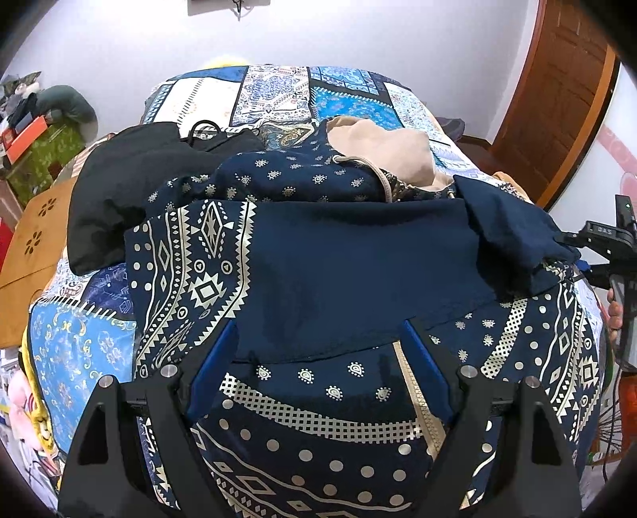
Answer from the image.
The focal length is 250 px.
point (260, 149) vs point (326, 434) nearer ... point (326, 434)
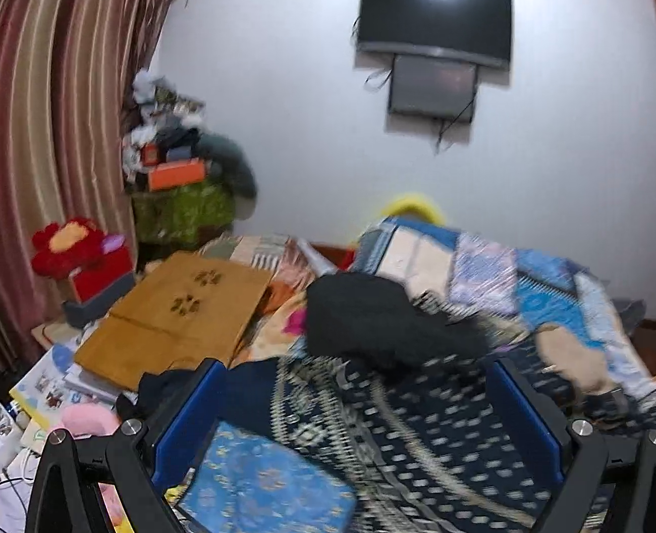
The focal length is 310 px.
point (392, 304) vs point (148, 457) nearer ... point (148, 457)
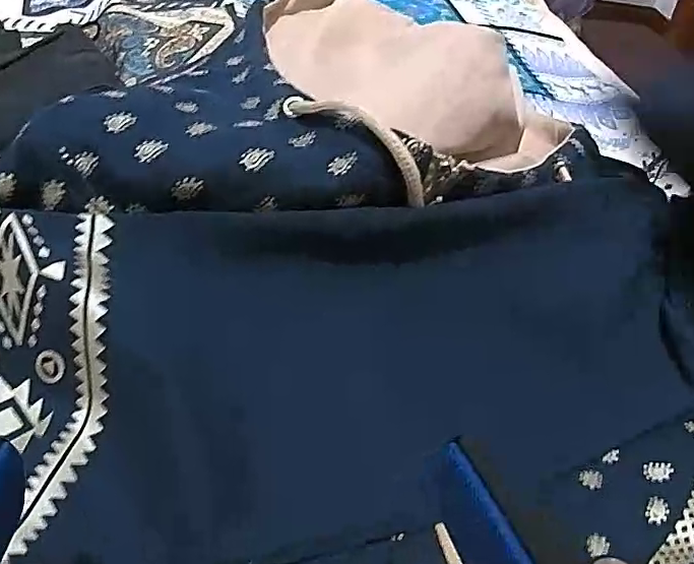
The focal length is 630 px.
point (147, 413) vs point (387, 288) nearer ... point (147, 413)
